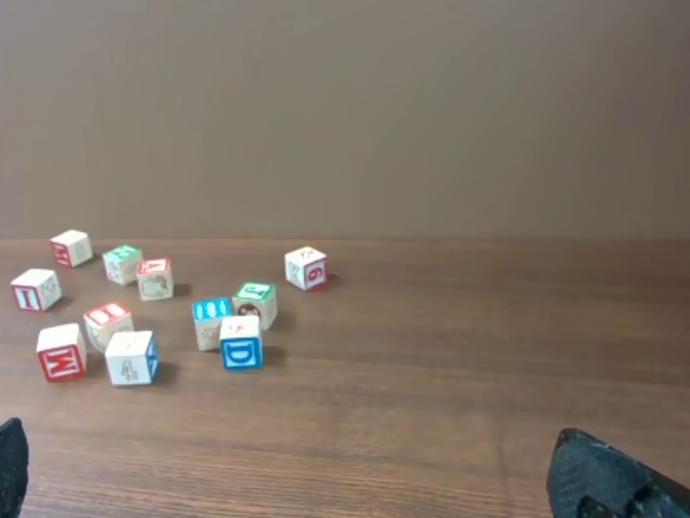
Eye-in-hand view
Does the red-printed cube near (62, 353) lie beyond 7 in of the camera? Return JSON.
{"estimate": true}
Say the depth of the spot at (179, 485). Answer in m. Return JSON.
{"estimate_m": 0.315}
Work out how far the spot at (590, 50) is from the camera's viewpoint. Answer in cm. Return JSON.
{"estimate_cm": 53.8}
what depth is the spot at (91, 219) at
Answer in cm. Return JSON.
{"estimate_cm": 64.7}
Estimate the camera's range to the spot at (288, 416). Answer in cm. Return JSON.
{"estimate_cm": 37.0}
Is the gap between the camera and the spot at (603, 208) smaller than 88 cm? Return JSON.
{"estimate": true}
